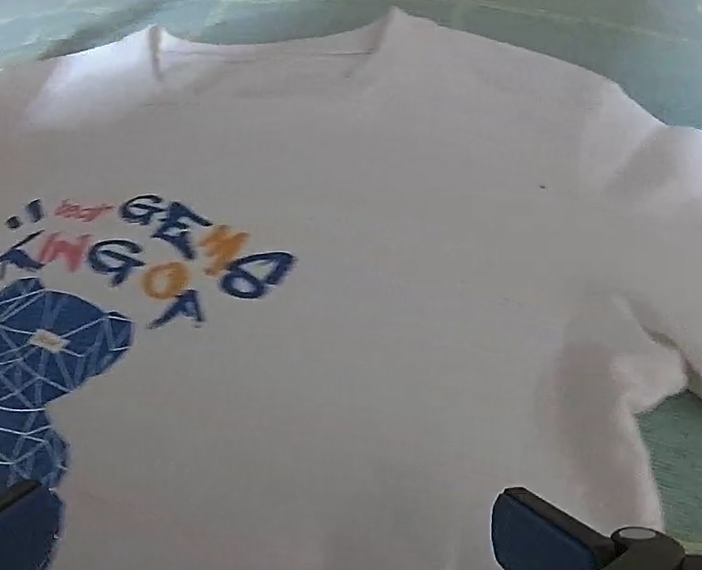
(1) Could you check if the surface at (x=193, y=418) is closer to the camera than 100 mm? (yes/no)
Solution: No
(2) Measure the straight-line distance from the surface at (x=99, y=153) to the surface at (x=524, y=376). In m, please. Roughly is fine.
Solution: 0.22
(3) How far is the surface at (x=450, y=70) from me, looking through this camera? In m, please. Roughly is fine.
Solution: 0.31
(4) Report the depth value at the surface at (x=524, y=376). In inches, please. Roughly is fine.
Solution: 8
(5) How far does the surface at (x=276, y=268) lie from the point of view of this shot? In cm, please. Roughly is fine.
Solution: 24
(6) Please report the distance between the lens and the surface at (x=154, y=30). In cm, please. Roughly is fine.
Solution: 38
